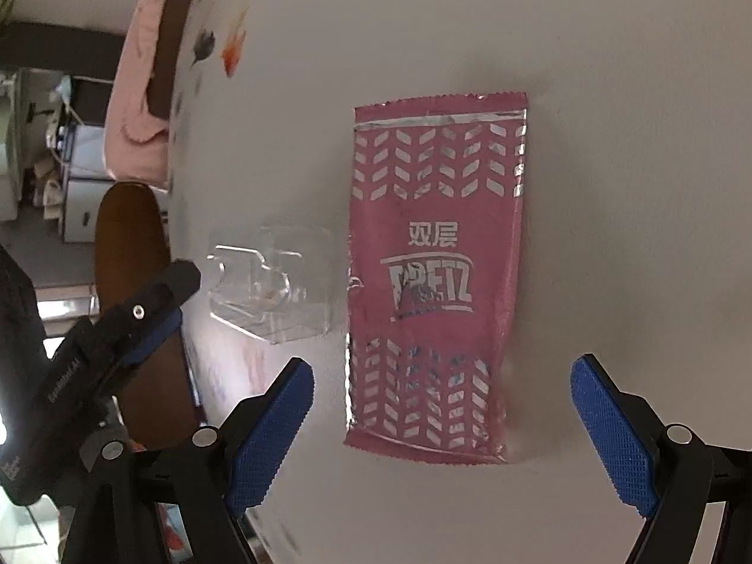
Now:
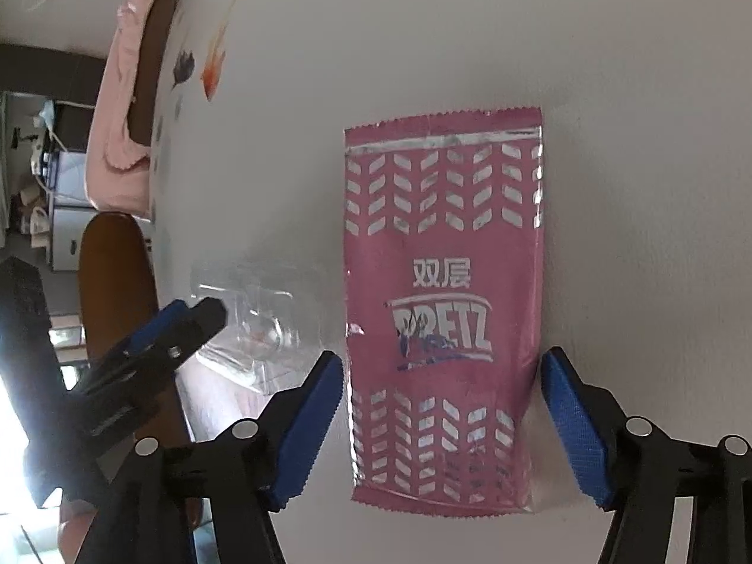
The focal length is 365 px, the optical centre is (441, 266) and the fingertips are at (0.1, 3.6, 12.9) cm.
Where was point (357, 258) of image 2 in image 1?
[361, 220]
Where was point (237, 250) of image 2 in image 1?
[252, 216]
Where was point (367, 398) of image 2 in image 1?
[363, 346]
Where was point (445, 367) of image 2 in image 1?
[431, 317]
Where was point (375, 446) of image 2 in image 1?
[368, 391]
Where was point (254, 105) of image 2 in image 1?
[274, 83]
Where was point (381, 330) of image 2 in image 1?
[378, 284]
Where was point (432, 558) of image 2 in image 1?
[414, 506]
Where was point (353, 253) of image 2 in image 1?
[357, 216]
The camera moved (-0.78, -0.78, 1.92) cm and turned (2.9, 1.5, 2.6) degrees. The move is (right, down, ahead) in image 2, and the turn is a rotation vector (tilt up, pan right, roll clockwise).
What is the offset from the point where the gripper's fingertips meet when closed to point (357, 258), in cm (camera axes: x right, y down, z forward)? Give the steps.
Match in image 1: (361, 220)
Lens distortion: small
With the camera's turn undone = (361, 220) rotated by (-2.9, -1.5, -2.6) degrees = (350, 242)
Shift in y = 242 − 258 = -16 px
Pixels from centre = 242 − 266 = -24 px
Depth = (focal length × move down − pixels from centre × move ahead) ÷ shift = (365 × (-0.78) − (-24) × 1.92) ÷ (-16) = (-284.7 − (-46.08)) ÷ (-16) = -238.62 ÷ (-16) = 14.9 cm
Right of the camera = (x − centre x) × depth ÷ focal length = (357 − 441) × 14.9 ÷ 365 = -3.4 cm
Down from the camera = (y − centre y) × depth ÷ focal length = (258 − 266) × 14.9 ÷ 365 = -0.3 cm
Offset = (right, down, depth) − fingertips = (-3.4, -0.3, 14.9) − (0.1, 3.6, 12.9) = (-3.5, -3.9, 2.0) cm
Between the fingers? no
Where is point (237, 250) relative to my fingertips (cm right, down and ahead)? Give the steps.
Match in image 1: (252, 216)
Lens distortion: too large to triangulate
Depth by eye ≈ 21.2 cm
Right of the camera ≈ -13.4 cm
Down from the camera ≈ -1.0 cm
Offset = (right, down, depth) − fingertips = (-13.4, -1.0, 21.2) − (0.1, 3.6, 12.9) = (-13.5, -4.6, 8.3) cm
Between the fingers? no
